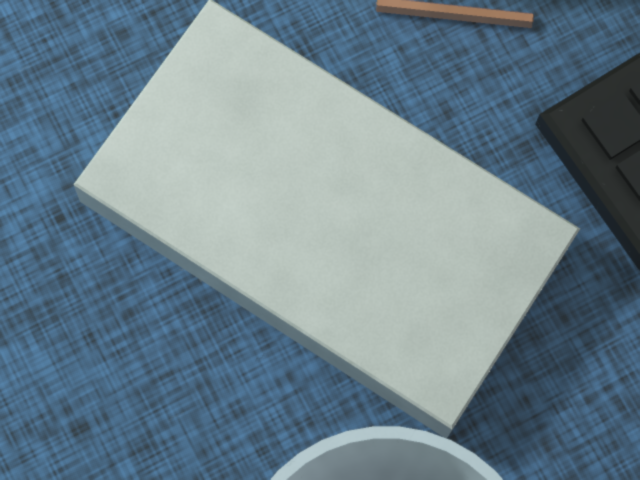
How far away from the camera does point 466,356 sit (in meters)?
0.51

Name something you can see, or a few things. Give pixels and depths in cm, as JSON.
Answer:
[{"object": "box", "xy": [326, 216], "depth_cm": 51.9}]

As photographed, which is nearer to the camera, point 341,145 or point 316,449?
point 316,449

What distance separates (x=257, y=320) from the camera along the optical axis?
0.53 metres

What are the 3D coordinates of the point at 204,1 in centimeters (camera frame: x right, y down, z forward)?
(-3.9, -8.0, 56.0)

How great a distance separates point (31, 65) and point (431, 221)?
14.5 centimetres

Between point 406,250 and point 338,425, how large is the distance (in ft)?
0.19

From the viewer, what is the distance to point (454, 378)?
1.662 feet

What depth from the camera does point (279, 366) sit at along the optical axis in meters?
0.53

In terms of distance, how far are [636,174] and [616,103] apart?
2.5 cm

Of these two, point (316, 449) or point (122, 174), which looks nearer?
point (316, 449)

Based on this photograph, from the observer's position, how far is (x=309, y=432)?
521 mm

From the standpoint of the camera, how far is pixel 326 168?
52.4 cm

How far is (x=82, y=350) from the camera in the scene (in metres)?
0.53

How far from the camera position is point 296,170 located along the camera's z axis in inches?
20.60

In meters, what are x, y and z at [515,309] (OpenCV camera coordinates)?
(0.060, 0.021, 0.513)

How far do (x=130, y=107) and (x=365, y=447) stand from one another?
16.1 cm
